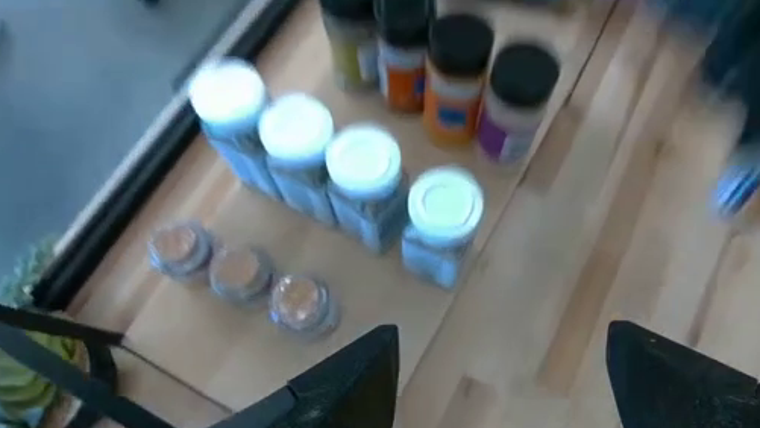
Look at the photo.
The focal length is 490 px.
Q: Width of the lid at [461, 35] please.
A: Roughly 1.6 inches.
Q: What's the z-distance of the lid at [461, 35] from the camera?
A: Roughly 12.6 inches.
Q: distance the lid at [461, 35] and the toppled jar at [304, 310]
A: Roughly 8.1 inches.
